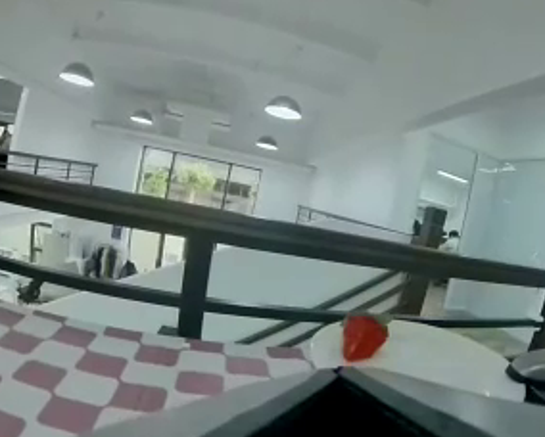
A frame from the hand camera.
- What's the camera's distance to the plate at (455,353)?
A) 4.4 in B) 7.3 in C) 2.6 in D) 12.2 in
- B)
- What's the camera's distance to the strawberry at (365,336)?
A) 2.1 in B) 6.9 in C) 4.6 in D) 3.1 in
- B)
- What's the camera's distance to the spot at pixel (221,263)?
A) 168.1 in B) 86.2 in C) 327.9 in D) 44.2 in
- B)
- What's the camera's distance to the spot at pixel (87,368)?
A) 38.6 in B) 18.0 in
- B)
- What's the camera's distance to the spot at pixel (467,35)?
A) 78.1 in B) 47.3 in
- A)
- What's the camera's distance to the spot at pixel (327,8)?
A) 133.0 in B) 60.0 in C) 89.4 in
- A)
